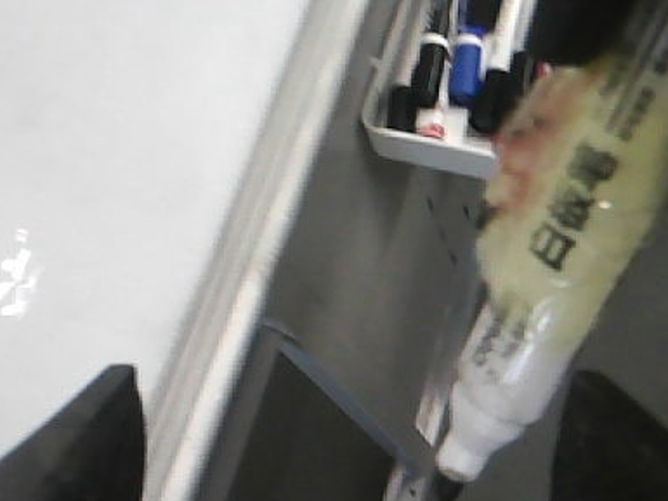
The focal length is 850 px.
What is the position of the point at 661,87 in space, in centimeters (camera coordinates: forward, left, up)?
(10.1, -3.9, 2.0)

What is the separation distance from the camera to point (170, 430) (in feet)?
0.753

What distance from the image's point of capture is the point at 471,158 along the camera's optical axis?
409 mm

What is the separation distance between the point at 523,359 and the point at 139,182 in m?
0.139

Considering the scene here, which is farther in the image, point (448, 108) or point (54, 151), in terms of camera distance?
point (448, 108)

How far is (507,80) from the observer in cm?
41.0

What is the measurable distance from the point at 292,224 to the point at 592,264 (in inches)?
5.71

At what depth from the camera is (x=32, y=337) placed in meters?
0.218

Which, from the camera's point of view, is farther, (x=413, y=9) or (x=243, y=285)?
(x=413, y=9)

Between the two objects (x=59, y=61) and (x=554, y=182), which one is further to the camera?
(x=59, y=61)

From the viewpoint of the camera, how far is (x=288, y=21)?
0.265 metres

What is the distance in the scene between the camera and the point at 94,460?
9.6 cm

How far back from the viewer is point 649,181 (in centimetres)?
10.9

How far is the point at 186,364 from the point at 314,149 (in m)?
0.074

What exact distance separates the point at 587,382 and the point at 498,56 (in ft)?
1.094

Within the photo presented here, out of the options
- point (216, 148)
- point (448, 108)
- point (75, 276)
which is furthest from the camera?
point (448, 108)

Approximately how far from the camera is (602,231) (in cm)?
11.5

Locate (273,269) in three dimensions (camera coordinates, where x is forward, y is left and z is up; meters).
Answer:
(0.249, 0.018, -0.005)

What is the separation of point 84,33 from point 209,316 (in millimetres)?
85

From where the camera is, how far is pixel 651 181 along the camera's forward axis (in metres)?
0.109

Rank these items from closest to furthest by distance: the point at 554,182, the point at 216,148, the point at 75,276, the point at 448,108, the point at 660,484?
the point at 660,484, the point at 554,182, the point at 75,276, the point at 216,148, the point at 448,108

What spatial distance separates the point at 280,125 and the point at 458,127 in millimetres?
184

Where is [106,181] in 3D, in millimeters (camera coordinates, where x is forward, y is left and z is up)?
(231, 61, 19)
